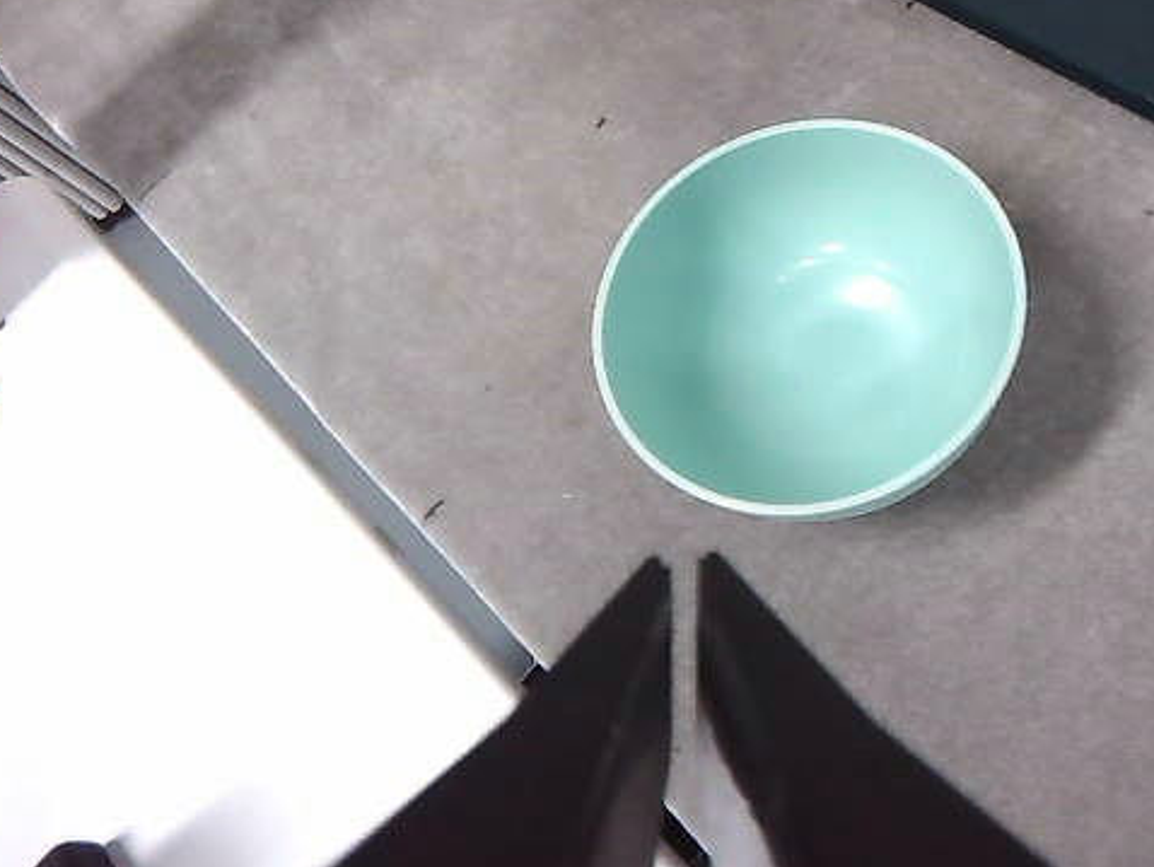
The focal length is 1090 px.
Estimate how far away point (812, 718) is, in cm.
8.5
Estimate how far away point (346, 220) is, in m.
0.435
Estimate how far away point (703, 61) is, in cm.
41.4
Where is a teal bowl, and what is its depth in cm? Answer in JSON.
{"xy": [809, 317], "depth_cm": 35.0}
